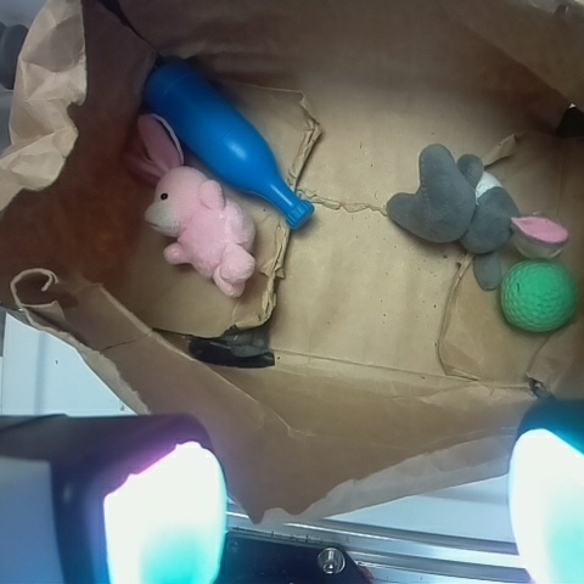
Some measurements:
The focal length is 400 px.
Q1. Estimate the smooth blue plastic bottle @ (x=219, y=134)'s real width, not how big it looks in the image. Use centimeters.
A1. Roughly 3.5cm.

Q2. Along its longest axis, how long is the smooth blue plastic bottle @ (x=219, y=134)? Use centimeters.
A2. Roughly 12.4cm.

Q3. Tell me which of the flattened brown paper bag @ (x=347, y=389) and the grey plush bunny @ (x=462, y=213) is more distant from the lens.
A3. The flattened brown paper bag.

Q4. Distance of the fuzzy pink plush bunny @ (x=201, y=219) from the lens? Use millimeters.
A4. Roughly 216mm.

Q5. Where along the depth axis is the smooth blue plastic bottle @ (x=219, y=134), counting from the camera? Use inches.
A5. Roughly 8.6in.

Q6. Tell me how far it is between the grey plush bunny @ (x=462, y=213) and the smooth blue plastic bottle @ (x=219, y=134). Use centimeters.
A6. Roughly 13.8cm.

